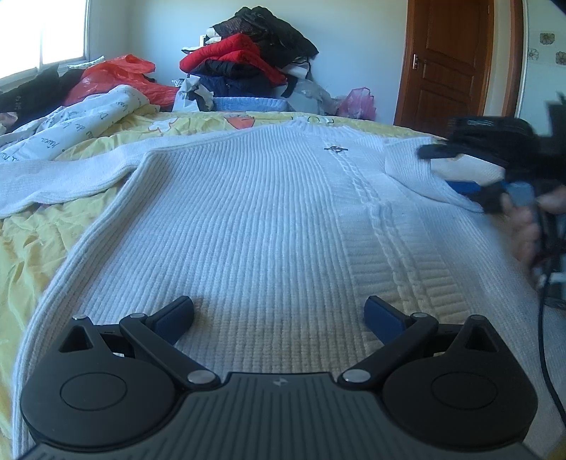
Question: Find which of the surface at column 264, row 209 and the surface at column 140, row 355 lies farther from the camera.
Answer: surface at column 264, row 209

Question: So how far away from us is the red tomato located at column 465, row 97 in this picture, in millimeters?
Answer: Red tomato not found

